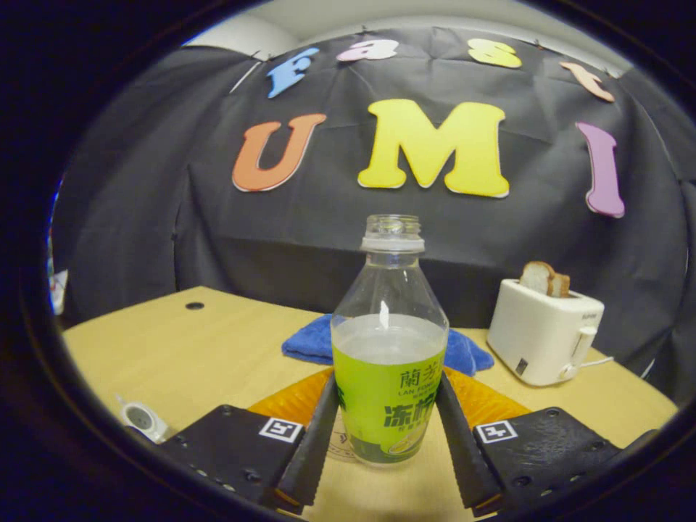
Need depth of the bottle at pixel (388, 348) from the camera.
Approx. 9.2 centimetres.
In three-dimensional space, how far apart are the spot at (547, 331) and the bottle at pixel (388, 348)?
Approx. 30.3 centimetres.
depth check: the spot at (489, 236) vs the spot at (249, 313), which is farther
The spot at (249, 313).
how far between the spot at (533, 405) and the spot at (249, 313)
Approx. 62.5 centimetres.
